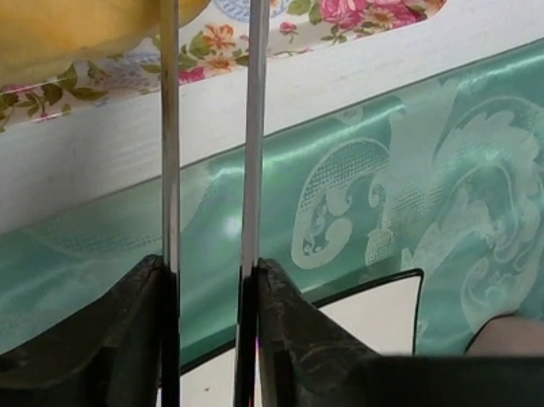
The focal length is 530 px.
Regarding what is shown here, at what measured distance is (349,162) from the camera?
0.28m

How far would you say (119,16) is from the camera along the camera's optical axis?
5.84 inches

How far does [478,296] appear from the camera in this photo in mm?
386

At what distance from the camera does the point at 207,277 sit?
0.832 ft

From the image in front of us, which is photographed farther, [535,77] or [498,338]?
[498,338]

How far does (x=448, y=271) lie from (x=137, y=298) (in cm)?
29.0

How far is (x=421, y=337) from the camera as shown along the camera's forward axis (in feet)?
1.19

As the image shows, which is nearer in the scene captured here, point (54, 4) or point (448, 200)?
point (54, 4)

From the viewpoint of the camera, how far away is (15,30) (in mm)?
135

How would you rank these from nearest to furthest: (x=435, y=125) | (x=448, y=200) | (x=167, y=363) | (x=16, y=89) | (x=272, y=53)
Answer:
(x=167, y=363)
(x=16, y=89)
(x=272, y=53)
(x=435, y=125)
(x=448, y=200)

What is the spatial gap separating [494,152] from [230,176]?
0.19m

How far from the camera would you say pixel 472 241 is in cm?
36.2

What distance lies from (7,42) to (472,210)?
29.7 centimetres

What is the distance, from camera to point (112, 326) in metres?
0.09

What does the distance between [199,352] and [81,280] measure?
7.4 cm

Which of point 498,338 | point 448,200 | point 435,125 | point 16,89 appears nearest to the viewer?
point 16,89

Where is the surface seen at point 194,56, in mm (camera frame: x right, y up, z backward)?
(-32, 61, -220)

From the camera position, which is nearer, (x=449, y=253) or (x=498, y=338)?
(x=449, y=253)

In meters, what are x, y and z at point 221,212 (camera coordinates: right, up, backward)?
(-0.024, -0.004, -0.246)

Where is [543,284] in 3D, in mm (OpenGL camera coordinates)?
(210, -63, -425)

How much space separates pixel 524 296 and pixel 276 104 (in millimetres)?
277

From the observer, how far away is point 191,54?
0.721 ft

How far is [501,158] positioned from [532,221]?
71mm
